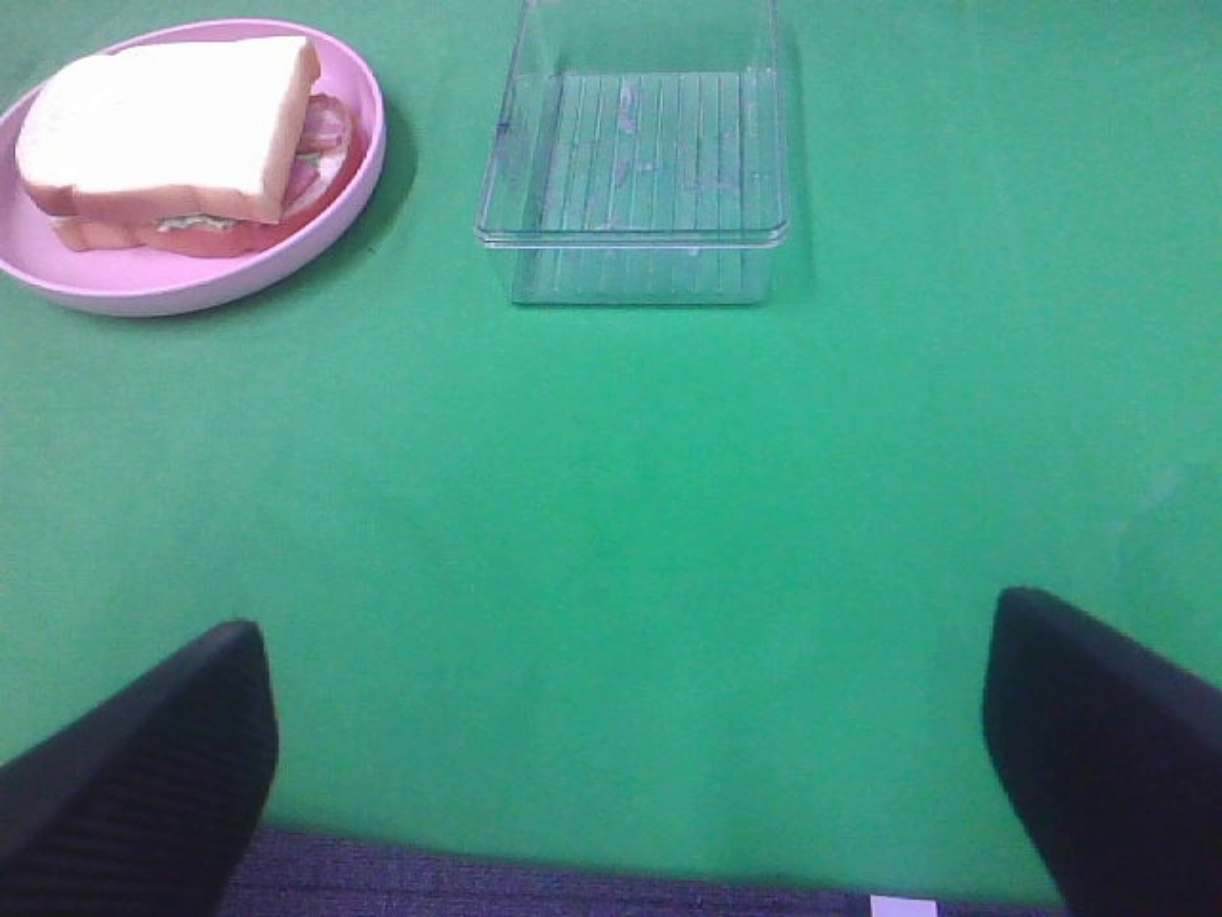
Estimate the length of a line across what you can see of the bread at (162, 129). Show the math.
Actual size ≈ 13.8 cm
Edges: (21, 129), (300, 129)
Apparent size = 300 − 21 = 279 px
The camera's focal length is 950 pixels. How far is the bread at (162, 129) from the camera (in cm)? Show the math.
Distance from the camera = focal length × actual size / apparent size = 950 × 13.8 / 279 = 47.0 cm
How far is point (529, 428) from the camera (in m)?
0.39
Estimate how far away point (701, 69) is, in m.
0.53
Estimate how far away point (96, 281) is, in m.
0.45
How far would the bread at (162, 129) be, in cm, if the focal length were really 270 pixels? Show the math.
Distance from the camera = focal length × actual size / apparent size = 270 × 13.8 / 279 = 13.4 cm
